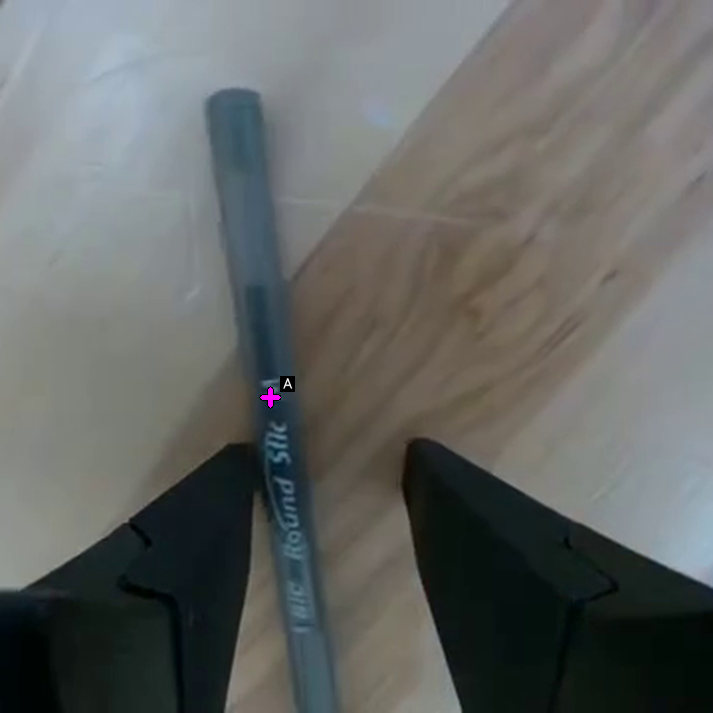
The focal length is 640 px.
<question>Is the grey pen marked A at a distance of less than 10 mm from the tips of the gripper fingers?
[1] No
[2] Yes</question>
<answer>[1] No</answer>
